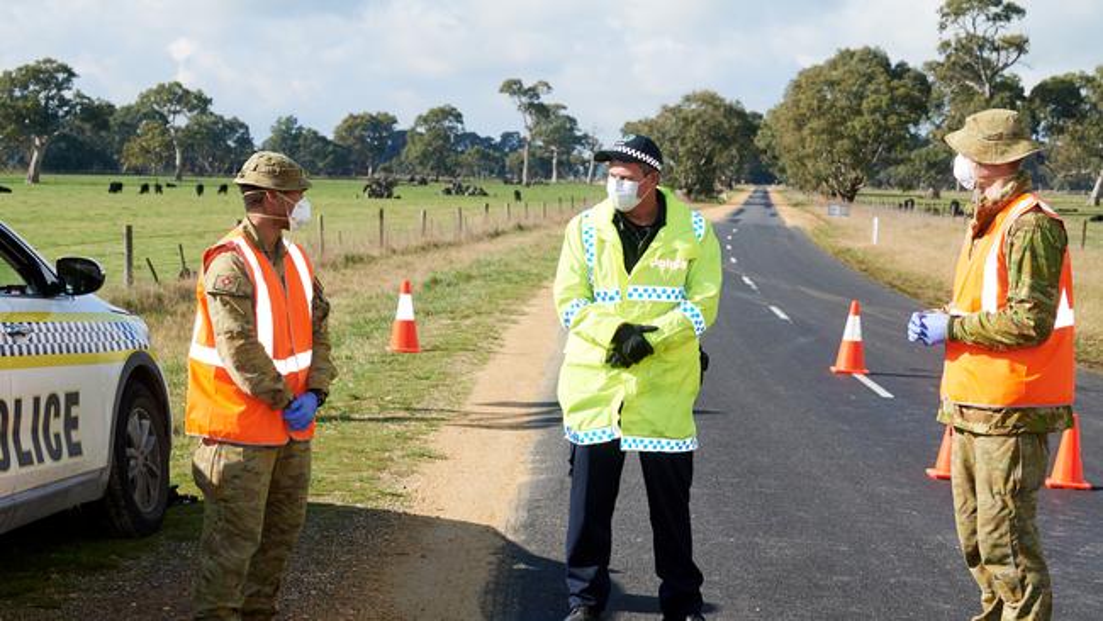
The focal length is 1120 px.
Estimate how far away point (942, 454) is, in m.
7.96
